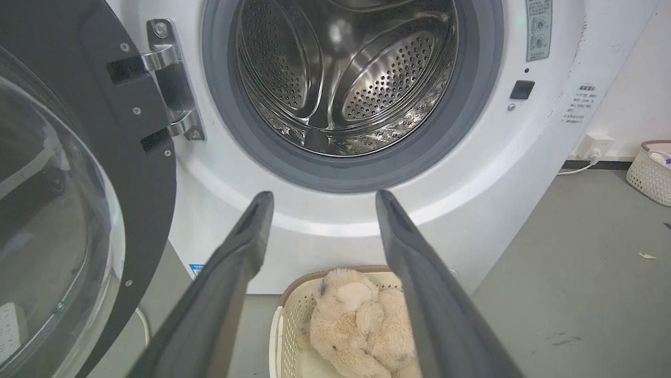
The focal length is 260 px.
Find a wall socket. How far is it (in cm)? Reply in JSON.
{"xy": [597, 140], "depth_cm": 89.5}
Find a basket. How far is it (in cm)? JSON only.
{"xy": [292, 313], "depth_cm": 46.1}
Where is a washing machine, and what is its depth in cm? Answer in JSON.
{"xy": [185, 105], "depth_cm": 31.2}
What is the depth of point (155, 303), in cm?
56.9
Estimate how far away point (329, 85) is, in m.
0.623
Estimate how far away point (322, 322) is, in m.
0.426
